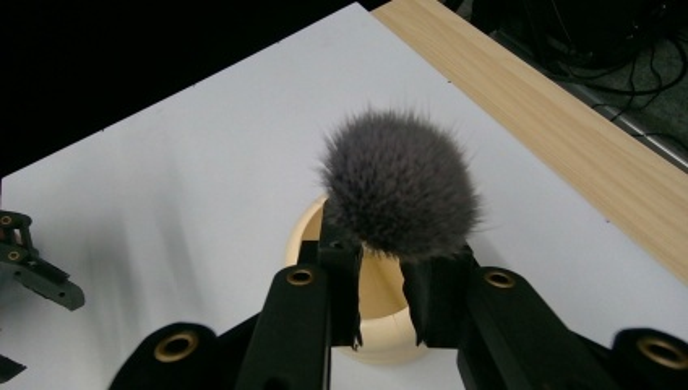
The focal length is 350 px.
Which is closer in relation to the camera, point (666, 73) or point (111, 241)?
point (111, 241)

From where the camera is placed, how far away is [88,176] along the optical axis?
408mm

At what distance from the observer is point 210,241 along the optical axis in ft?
1.10

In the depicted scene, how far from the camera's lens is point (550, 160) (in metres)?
0.34

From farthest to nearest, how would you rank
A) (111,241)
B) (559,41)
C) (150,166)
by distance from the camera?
(559,41)
(150,166)
(111,241)

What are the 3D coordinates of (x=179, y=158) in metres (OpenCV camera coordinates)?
(-0.185, -0.041, 0.397)

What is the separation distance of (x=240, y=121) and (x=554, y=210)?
0.33m

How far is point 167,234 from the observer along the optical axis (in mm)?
348

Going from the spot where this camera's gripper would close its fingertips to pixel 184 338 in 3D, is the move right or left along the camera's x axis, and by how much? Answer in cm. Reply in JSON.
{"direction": "left", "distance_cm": 3.7}

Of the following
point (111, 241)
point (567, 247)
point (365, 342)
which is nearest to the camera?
point (365, 342)

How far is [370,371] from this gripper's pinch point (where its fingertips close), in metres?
0.18

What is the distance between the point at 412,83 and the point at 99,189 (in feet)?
1.21

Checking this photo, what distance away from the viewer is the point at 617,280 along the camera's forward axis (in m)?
0.25

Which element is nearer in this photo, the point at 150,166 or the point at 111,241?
the point at 111,241

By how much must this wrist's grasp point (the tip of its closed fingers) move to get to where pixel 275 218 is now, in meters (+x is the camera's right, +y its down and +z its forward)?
(-0.073, 0.016, 0.221)

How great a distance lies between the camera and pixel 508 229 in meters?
0.29

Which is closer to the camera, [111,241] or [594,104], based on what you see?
[111,241]

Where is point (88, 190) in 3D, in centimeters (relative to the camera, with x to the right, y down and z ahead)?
(-28.9, -0.4, 39.7)

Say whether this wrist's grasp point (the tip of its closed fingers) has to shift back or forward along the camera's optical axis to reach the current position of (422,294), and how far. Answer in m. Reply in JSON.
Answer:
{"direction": "back", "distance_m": 0.032}

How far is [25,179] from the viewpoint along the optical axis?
1.379 feet

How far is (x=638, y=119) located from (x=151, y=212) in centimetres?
136.9

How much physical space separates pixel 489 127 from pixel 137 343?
0.37 metres

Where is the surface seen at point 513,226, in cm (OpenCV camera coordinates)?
(13.9, 2.6, 28.7)

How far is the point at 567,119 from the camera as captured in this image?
35.5 centimetres

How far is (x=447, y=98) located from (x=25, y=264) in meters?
0.37

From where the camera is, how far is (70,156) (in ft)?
1.41

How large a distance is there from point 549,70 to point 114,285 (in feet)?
4.72
